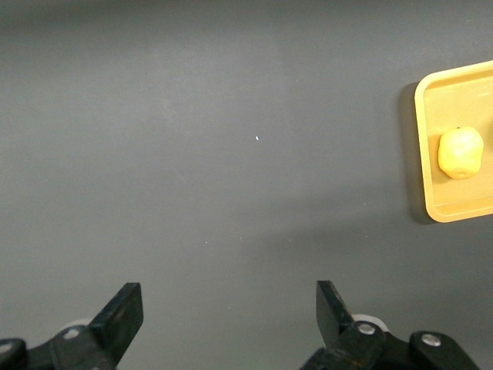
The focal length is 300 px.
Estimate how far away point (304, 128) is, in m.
0.539
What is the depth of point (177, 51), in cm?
51.7
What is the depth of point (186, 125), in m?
0.539
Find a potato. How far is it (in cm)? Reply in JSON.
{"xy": [461, 152], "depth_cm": 49.3}
